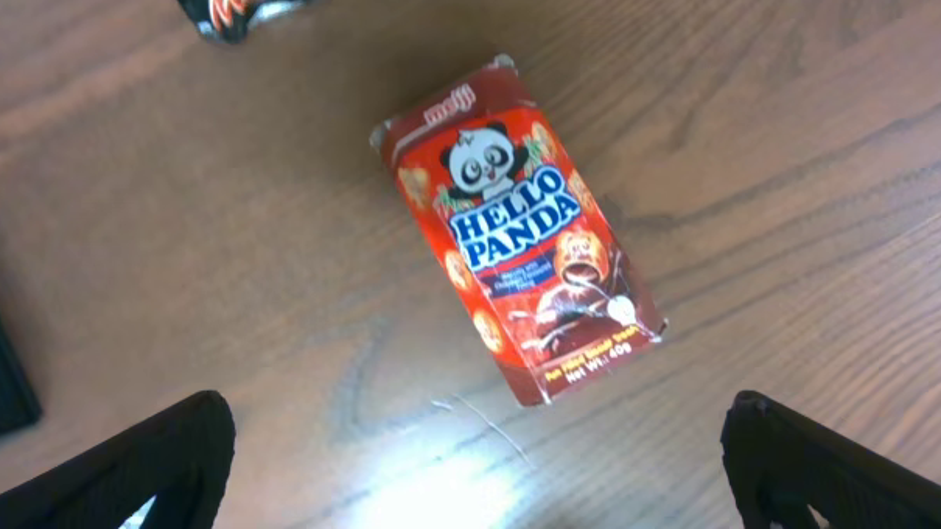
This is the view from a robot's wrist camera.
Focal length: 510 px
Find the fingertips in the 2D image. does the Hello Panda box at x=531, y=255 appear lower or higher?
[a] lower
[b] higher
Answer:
b
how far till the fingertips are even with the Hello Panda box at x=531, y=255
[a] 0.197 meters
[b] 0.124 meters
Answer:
b
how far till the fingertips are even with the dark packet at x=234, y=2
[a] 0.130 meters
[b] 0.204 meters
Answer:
b
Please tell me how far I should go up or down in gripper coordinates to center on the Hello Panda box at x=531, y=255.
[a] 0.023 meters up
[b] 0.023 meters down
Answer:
b
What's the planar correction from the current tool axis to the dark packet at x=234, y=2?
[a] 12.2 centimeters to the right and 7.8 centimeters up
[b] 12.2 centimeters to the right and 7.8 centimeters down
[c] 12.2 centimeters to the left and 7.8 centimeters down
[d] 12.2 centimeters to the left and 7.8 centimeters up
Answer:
d
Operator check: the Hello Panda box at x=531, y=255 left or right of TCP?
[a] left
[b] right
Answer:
b
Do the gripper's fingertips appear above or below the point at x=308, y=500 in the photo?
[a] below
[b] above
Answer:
b
